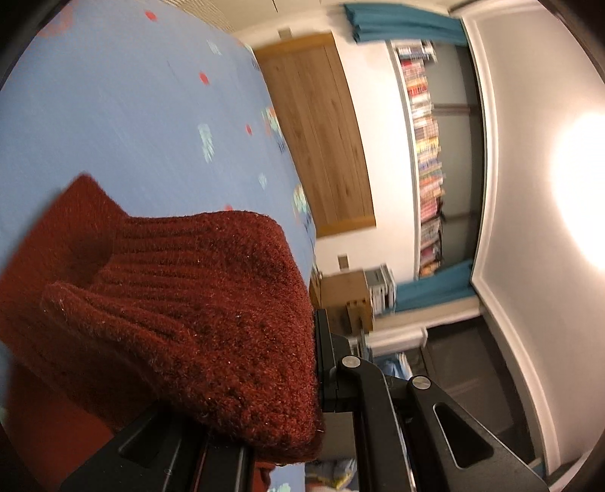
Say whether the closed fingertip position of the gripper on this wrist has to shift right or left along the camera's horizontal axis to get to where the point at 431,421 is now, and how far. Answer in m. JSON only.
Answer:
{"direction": "right", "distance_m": 0.038}

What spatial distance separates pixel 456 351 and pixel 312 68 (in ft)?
9.992

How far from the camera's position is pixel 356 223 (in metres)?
1.867

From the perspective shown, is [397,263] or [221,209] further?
[397,263]

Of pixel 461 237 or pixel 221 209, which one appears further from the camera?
pixel 461 237

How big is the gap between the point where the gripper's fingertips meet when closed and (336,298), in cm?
193.1

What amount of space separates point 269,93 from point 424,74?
113.3 centimetres

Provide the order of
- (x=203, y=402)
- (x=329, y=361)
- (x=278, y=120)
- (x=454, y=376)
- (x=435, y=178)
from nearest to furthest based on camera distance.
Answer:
(x=203, y=402), (x=329, y=361), (x=278, y=120), (x=435, y=178), (x=454, y=376)

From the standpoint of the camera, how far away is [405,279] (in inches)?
89.14

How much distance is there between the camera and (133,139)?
26.7 cm

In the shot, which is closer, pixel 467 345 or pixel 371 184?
pixel 371 184

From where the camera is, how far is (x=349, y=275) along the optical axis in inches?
86.16

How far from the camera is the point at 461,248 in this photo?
7.157ft

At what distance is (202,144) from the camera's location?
482mm

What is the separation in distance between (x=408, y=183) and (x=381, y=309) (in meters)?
1.182

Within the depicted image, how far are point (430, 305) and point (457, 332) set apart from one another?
0.605 meters

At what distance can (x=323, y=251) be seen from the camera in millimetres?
2119

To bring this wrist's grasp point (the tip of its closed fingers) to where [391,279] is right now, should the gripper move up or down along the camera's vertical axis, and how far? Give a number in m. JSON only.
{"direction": "down", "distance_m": 0.179}

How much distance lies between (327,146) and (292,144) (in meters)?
0.239

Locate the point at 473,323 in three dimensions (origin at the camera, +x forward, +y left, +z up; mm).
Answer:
(2283, -2134, -840)

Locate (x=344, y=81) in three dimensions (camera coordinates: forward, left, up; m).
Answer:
(1.201, -0.268, 1.142)

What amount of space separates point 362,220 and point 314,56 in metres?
1.314

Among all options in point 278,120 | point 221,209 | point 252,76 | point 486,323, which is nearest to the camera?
point 221,209

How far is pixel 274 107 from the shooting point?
1317 mm

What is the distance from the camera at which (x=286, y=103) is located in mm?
1303

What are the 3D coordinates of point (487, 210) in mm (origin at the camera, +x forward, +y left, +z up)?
(1674, -1741, 428)

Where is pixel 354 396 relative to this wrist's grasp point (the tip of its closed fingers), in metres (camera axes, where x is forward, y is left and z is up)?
(-0.063, -0.017, -0.013)
